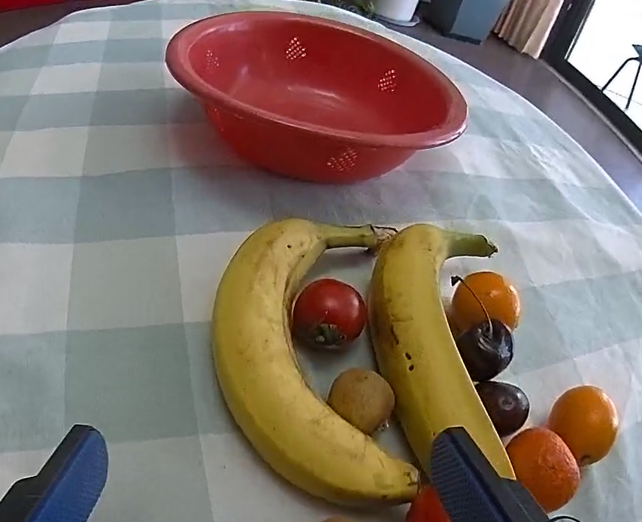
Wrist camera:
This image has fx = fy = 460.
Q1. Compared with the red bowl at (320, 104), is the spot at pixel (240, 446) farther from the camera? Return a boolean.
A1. False

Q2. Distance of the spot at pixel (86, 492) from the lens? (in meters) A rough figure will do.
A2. About 0.08 metres.

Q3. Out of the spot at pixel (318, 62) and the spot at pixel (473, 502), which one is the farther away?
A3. The spot at pixel (318, 62).

